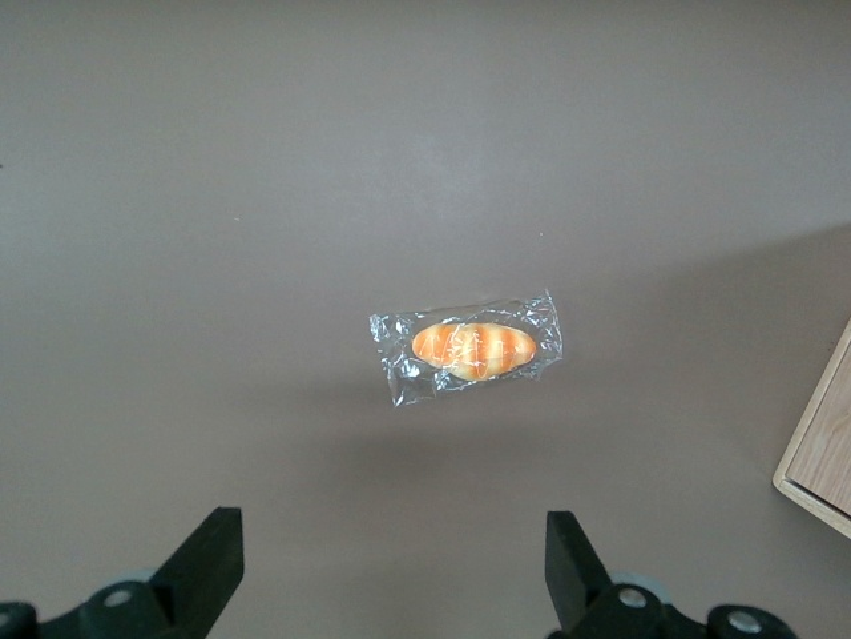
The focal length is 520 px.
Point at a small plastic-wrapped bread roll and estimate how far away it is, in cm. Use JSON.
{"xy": [476, 352], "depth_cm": 55.7}
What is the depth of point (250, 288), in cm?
56.4
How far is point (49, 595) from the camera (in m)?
0.605
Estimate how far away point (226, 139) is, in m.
0.543
